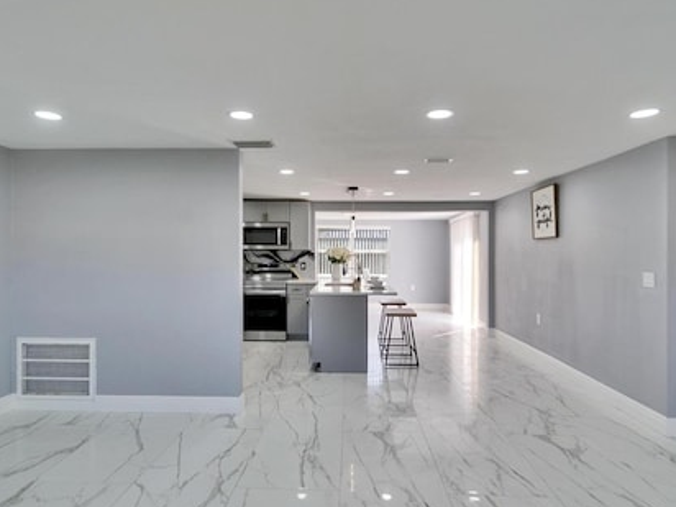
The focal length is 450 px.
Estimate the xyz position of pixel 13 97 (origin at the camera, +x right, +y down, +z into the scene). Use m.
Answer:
(-1.82, -0.88, 2.52)

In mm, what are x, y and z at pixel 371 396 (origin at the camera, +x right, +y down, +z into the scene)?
(323, 1364, 4236)

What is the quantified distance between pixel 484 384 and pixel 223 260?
2920 mm

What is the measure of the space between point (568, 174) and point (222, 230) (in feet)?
12.0

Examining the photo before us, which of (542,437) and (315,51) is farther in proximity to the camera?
(542,437)

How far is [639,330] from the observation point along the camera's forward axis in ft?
11.9

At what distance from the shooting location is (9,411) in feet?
12.2

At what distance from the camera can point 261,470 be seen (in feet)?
9.04

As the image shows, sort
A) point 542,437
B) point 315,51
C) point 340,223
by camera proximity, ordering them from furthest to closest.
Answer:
point 340,223 → point 542,437 → point 315,51

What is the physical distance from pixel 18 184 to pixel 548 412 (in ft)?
16.1

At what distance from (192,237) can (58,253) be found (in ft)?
3.83

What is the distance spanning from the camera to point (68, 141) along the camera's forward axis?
3.53m

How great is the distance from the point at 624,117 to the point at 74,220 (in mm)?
4207

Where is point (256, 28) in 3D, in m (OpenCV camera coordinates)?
(-0.31, -0.85, 1.71)

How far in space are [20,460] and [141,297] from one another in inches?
54.4

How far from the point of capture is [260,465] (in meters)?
2.82

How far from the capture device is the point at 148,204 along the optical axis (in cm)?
379

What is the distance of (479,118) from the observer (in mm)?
2837

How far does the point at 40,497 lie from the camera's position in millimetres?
2436

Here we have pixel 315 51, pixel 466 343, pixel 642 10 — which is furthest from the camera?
pixel 466 343

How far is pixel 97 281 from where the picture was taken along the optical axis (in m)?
3.80

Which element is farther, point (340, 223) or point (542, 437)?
point (340, 223)

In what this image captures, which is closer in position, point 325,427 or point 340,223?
point 325,427
